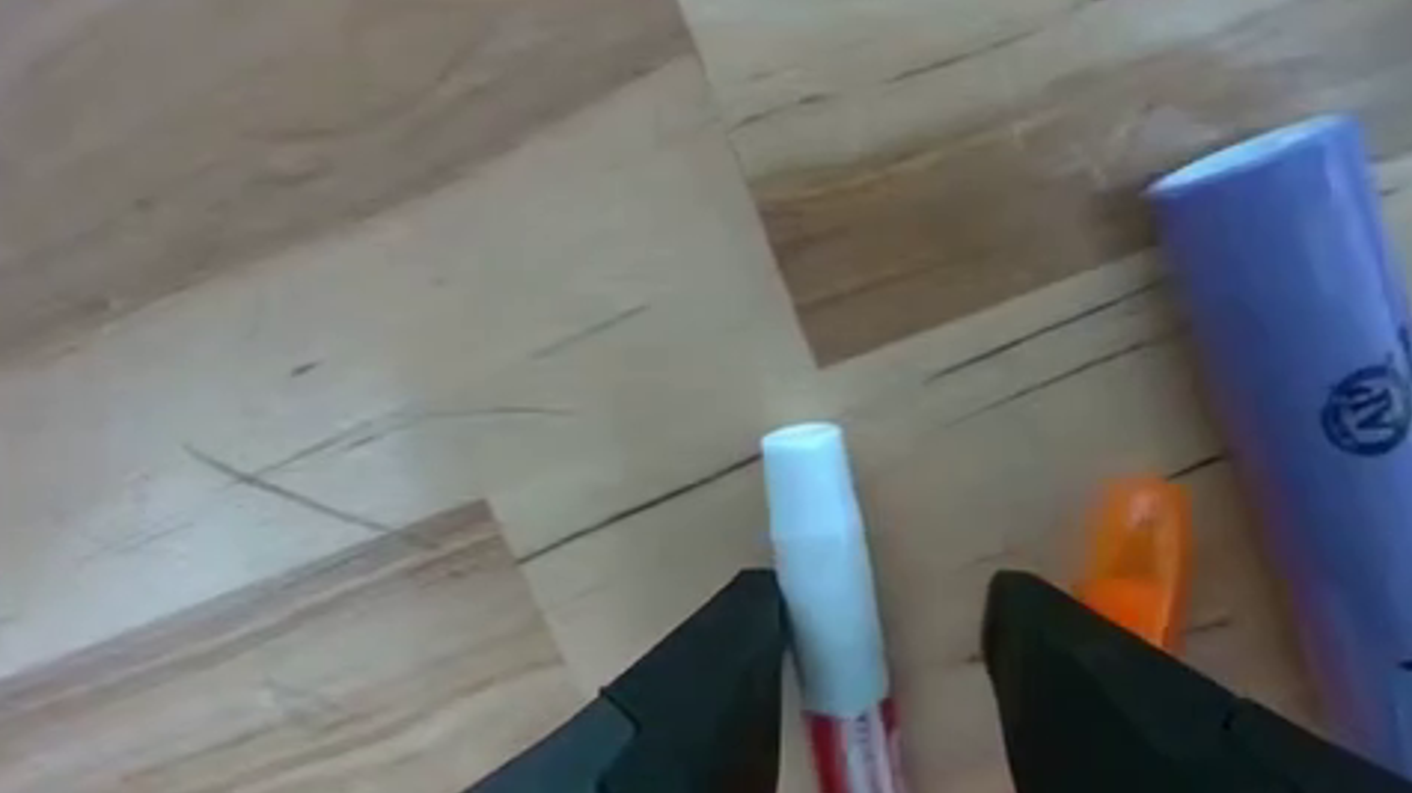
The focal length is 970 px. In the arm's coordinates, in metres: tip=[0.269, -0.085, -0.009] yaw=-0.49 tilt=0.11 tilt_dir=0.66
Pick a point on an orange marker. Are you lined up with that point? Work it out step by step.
Orange marker: at (1125, 568)
Spot straight below the gripper: (907, 626)
Offset right in the image ~ 0.022 m
Offset up in the image ~ 0.010 m
Image right, in the arm's axes = (cos(yaw), sin(yaw)) = (cos(-0.49), sin(-0.49)) = (0.882, -0.471)
Image up, in the arm's axes = (-sin(yaw), cos(yaw)) = (0.471, 0.882)
Move = offset right * image right + offset up * image up = 0.022 * (0.882, -0.471) + 0.010 * (0.471, 0.882) = (0.024, -0.002) m
Goal = tip + move = (0.269, -0.085) + (0.024, -0.002) = (0.293, -0.087) m
Length of the move = sqrt(0.024**2 + (-0.002)**2) = 0.024 m
Lined up (within 0.02 m)? 0.024 >= 0.02, so no
